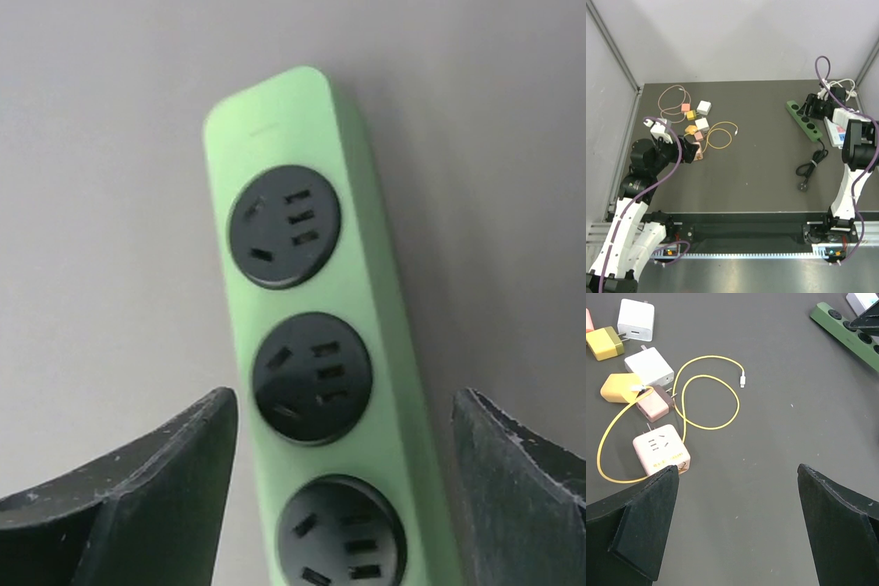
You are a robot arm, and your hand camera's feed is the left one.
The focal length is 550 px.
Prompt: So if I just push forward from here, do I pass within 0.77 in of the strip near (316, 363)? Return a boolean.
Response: True

